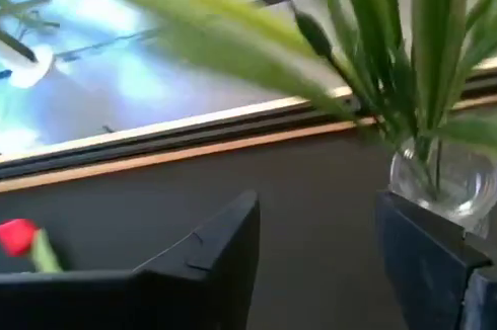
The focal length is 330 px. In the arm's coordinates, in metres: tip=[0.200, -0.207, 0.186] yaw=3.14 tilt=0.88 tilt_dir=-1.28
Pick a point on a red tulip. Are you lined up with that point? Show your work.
Red tulip: at (15, 233)
Where the gripper would land, going straight down: (382, 270)
Offset right in the picture ≈ -0.391 m
Offset up in the picture ≈ 0.046 m
Picture right, in the arm's axes = (cos(yaw), sin(yaw)) = (cos(3.14), sin(3.14)) = (-1.000, 0.002)
Picture up, in the arm's axes = (-sin(yaw), cos(yaw)) = (-0.002, -1.000)
Move = offset right · picture right + offset up · picture up = -0.391 · (-1.000, 0.002) + 0.046 · (-0.002, -1.000) = (0.391, -0.047) m
Goal = tip + move = (0.200, -0.207) + (0.391, -0.047) = (0.591, -0.254) m
Length of the move = √(0.391² + (-0.047)²) = 0.394 m
Lined up (within 0.02 m)? 0.394 ≥ 0.02, so no
